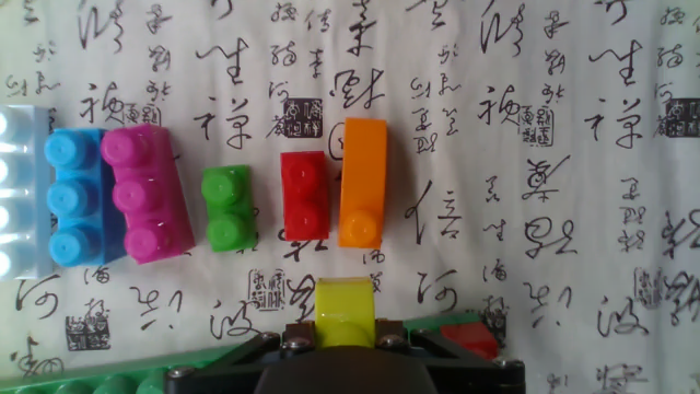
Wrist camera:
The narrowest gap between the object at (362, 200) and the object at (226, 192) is 6 centimeters.
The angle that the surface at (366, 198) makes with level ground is 13°.
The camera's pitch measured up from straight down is 3°.
